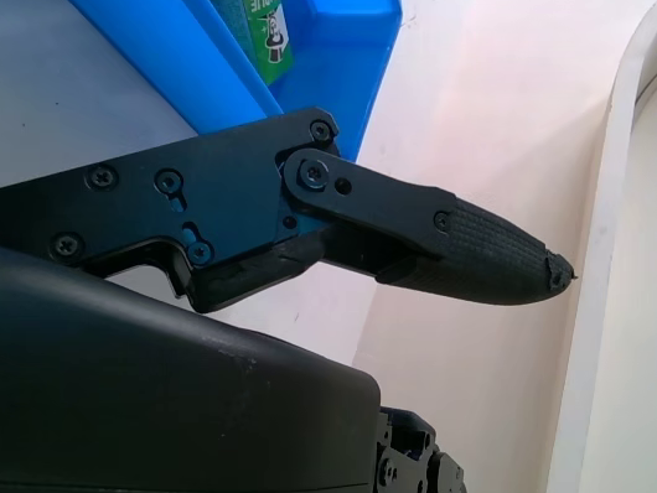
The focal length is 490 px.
Input: How far off is the spot at (198, 258) from whoever took this picture? No need to be exact. Don't use digits.
Output: eight centimetres
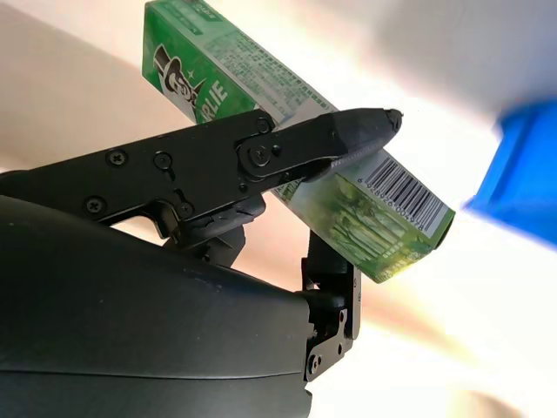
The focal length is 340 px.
Input: How far off is the spot at (418, 24) from whoever took this picture? No need to be exact. Don't use digits.
Output: nineteen centimetres
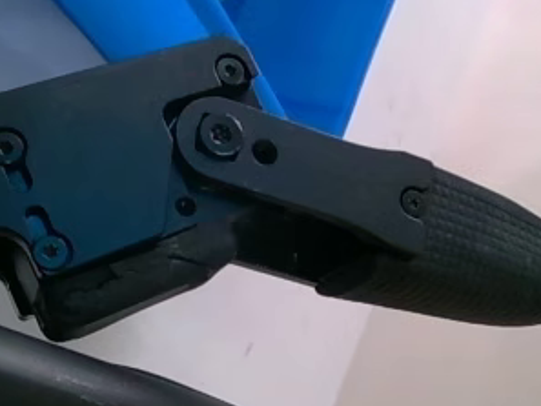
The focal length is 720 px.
Input: How far off is the spot at (398, 51) from whoever took this picture? No need to be exact. Don't use digits.
Output: fifty-seven centimetres
